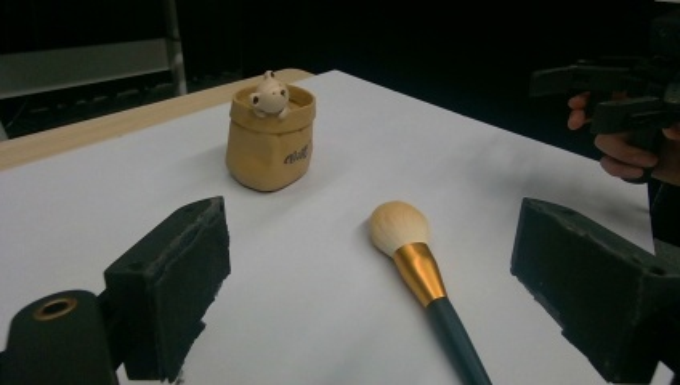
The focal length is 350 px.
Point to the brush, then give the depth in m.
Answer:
(417, 276), 0.242 m

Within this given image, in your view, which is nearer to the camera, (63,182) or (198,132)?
(63,182)

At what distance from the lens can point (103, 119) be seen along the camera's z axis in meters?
0.43

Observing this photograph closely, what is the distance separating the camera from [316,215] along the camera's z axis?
308 millimetres

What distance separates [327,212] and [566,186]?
29.4 cm

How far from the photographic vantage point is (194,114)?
1.417ft

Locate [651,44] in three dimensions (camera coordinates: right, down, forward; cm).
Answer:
(27.5, -13.1, 30.5)

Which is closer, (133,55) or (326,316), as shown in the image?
(326,316)

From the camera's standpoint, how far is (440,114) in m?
0.53

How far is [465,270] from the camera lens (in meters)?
0.28

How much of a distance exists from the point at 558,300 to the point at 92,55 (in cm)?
192.4

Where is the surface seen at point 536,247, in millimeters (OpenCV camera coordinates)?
(44, 12, 77)

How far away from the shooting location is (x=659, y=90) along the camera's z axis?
26.8cm

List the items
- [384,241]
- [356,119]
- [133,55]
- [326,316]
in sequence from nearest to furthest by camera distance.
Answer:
[326,316], [384,241], [356,119], [133,55]

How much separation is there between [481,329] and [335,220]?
0.462ft

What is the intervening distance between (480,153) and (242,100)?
301 millimetres

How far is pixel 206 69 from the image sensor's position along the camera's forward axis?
2.27m

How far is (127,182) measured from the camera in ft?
1.01
